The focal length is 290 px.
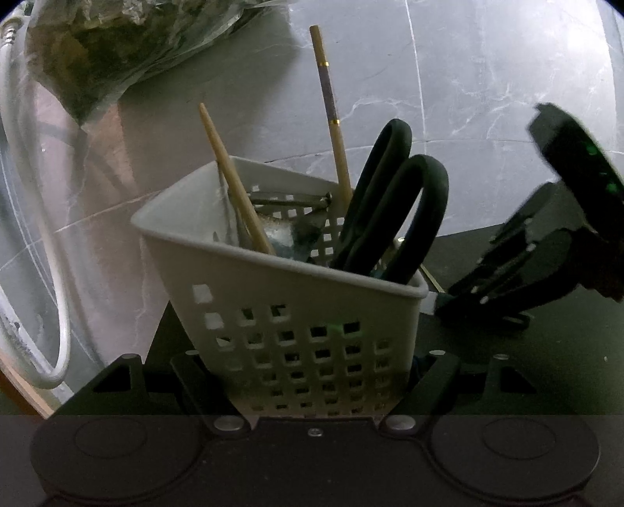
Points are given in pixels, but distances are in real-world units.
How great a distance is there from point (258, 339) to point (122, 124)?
359 millimetres

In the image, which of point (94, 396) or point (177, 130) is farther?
point (177, 130)

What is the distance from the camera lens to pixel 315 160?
0.34 metres

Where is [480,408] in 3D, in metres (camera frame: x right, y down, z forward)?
(0.041, 0.036, 0.057)

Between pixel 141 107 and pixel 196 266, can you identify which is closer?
pixel 196 266

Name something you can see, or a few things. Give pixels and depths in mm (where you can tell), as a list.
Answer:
- white cable (63, 312)
- white perforated utensil basket (296, 308): 75 mm

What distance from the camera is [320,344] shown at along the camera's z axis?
3.20 inches

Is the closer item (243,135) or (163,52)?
(163,52)

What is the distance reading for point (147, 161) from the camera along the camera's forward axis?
0.31 meters

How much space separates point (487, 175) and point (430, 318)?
0.919 feet

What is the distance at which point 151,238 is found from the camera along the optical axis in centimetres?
6.7

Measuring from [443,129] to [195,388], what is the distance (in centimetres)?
41.4

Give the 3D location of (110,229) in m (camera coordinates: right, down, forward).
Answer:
(-0.290, -0.052, 0.335)

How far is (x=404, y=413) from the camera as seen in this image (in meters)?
0.06

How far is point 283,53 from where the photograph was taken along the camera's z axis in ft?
0.90

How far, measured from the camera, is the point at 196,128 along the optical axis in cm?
30.1

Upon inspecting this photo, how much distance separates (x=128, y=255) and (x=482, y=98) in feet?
1.88

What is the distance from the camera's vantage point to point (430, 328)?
0.838ft
